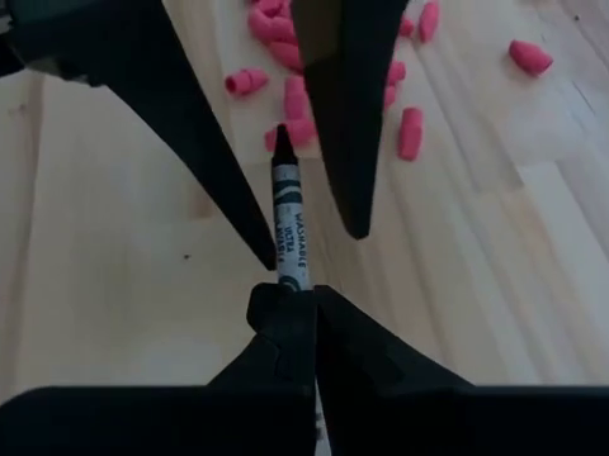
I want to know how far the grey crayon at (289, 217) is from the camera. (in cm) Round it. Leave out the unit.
11
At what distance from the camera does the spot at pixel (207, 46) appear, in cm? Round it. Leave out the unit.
23
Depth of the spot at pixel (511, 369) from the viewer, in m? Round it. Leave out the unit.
0.17
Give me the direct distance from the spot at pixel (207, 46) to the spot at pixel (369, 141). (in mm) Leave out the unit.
162
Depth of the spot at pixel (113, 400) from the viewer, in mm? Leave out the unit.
34
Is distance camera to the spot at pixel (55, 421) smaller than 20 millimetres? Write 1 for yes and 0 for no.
0
